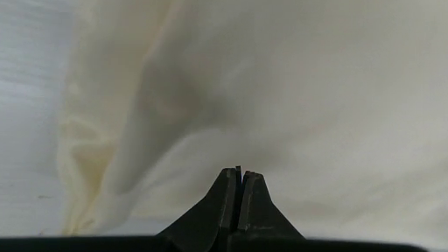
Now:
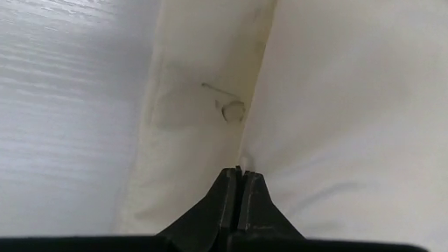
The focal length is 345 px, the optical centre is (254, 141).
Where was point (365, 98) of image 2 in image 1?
out of view
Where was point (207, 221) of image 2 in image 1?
on the gripper
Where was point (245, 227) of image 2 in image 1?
on the gripper
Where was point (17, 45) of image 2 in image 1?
out of view
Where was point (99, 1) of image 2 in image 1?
out of view
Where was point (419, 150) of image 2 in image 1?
out of view
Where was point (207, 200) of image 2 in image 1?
on the gripper
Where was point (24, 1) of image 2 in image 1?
out of view
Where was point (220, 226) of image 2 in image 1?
on the gripper
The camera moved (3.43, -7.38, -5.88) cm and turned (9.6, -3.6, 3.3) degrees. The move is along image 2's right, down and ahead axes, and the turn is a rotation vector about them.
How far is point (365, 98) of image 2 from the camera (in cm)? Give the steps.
Match in image 1: out of view, so can't triangulate
Depth by eye: about 18.3 cm
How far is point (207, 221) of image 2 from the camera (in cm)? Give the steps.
Match in image 1: it moves with the camera, so can't triangulate
Depth by eye: about 9.0 cm
